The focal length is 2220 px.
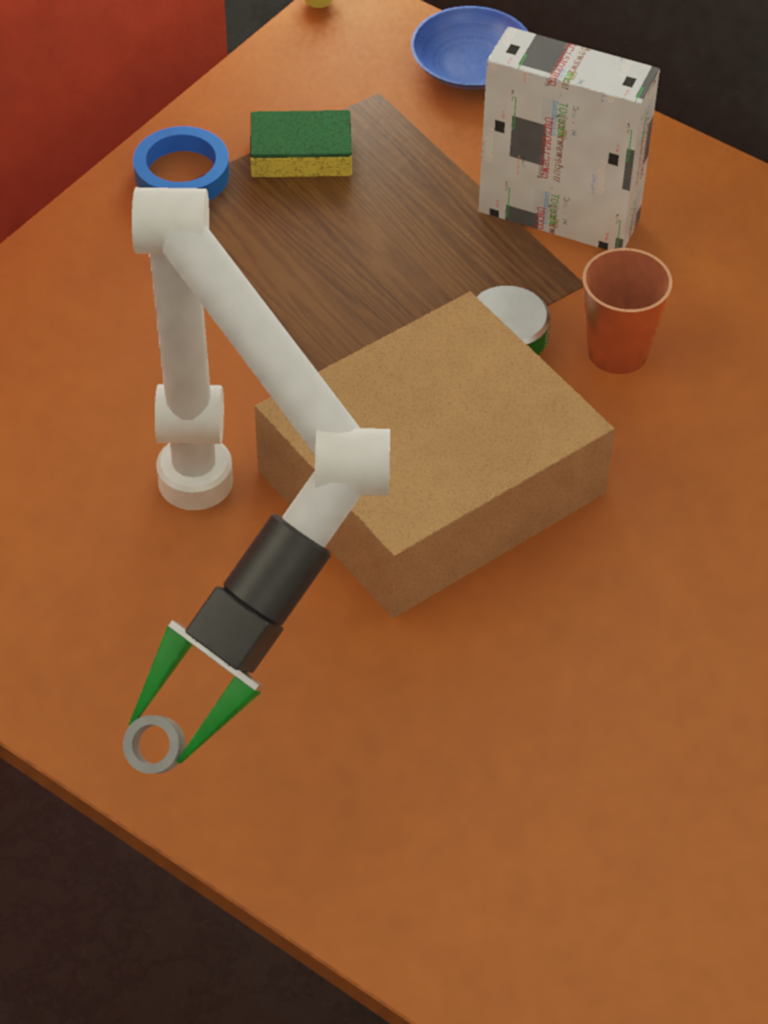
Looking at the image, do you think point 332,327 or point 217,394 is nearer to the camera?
point 217,394

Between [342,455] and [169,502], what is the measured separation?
0.40 meters

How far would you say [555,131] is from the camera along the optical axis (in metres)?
2.26

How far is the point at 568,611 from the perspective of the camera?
2057 millimetres

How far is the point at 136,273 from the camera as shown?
2327mm

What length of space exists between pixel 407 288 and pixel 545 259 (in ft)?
0.50

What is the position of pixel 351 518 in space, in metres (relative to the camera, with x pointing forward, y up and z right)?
(2.017, -0.006, -0.030)

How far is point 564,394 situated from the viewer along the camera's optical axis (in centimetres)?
209.7

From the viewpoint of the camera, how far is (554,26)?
2781 millimetres

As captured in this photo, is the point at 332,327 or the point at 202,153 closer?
the point at 332,327

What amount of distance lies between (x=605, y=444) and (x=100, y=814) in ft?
1.90

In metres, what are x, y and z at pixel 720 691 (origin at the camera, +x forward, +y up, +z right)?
(2.002, -0.162, 0.303)

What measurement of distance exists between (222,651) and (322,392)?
0.736 ft

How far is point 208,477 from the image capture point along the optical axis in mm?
2109

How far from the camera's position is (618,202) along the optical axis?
2.29 m

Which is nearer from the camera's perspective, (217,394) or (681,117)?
(217,394)

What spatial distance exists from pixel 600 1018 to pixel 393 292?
83.4 cm

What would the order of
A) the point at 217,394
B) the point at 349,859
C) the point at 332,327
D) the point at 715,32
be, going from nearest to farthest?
the point at 349,859 < the point at 217,394 < the point at 332,327 < the point at 715,32

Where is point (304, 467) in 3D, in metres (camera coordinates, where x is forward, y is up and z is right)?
(2.054, 0.041, -0.074)

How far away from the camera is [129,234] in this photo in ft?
7.75

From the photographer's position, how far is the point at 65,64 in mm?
2639

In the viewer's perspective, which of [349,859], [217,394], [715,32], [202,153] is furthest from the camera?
[715,32]

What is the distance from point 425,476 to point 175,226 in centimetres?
35.1
